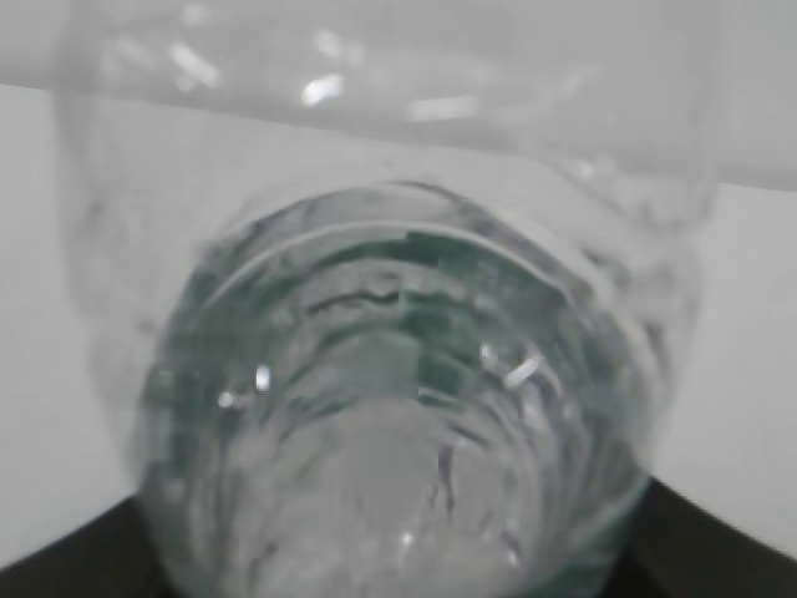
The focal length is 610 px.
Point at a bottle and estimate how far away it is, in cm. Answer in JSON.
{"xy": [336, 177], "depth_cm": 34.6}
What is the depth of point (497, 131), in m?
0.366
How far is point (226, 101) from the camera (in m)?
0.423
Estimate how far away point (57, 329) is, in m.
0.248
